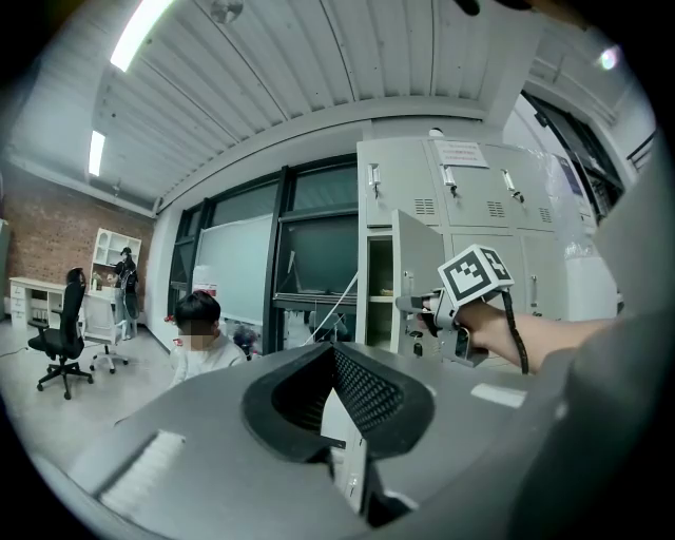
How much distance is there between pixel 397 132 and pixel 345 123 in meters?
0.497

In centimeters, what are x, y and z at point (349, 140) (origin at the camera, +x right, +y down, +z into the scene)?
(14.0, -127.1, 132.2)

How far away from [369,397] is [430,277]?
0.395m

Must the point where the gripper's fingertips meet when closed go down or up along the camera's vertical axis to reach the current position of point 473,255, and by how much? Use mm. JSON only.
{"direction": "up", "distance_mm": 71}

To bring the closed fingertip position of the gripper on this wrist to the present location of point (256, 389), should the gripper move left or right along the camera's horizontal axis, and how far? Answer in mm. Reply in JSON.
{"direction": "left", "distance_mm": 42}

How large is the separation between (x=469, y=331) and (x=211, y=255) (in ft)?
8.855

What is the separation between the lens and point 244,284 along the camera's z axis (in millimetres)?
1683

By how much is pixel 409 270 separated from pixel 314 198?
159.5 cm

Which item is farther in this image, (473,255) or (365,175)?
(365,175)

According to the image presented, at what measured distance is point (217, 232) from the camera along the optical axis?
200.4 cm

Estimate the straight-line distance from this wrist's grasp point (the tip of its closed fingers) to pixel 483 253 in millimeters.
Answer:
215

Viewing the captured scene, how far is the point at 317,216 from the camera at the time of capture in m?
1.481

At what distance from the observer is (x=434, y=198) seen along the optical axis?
489mm

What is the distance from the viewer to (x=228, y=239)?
1896 mm

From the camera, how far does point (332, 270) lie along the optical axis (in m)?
1.476

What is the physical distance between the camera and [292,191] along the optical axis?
174.9cm

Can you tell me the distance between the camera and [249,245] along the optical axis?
1.750 m

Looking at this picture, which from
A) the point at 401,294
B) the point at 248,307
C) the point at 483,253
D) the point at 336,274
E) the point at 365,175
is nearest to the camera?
the point at 483,253

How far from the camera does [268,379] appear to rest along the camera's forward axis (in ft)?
0.206

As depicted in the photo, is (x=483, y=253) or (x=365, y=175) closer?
(x=483, y=253)

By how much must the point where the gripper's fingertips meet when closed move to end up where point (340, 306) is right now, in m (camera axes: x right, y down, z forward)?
(0.030, 0.255, 1.170)

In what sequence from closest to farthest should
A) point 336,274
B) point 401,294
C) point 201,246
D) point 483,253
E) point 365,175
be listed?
point 483,253, point 401,294, point 365,175, point 336,274, point 201,246

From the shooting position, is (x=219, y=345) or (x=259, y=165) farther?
(x=259, y=165)

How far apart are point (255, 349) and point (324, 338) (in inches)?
33.37

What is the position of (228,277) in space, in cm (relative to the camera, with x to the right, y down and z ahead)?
(-134.9, 11.4, 178.3)

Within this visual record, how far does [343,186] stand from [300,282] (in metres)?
1.108

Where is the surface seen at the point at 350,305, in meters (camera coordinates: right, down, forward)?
(0.122, 0.294, 1.257)
